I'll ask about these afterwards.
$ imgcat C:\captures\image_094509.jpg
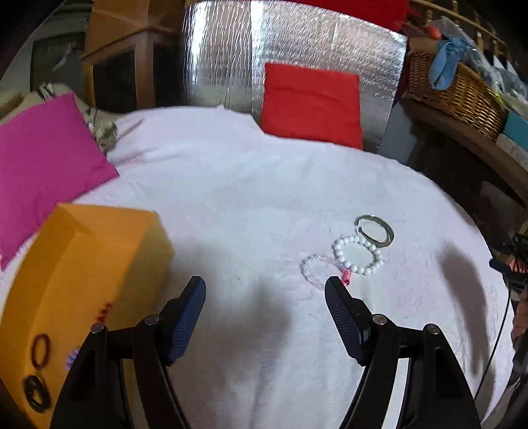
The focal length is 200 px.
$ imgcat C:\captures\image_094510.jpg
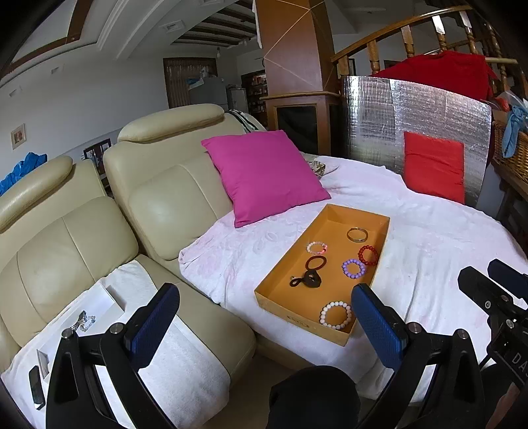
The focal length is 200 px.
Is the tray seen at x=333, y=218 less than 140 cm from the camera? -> Yes.
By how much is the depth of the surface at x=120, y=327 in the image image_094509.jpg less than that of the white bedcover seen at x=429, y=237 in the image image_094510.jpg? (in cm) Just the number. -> 35.7
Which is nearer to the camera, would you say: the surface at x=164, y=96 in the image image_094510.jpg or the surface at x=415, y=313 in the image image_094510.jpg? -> surface at x=415, y=313 in the image image_094510.jpg
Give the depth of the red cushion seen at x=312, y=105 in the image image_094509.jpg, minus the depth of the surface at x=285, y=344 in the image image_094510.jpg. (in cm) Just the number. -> 24.6
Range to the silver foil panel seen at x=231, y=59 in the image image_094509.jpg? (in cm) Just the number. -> 65.4
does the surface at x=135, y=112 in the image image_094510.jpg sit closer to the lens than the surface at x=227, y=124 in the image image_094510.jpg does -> No.
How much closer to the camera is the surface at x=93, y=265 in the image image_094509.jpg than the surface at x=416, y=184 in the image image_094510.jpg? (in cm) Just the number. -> 63.1
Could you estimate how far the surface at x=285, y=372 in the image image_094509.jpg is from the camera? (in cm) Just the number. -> 13.8
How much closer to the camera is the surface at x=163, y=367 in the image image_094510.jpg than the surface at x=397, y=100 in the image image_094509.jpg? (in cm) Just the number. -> 39.5
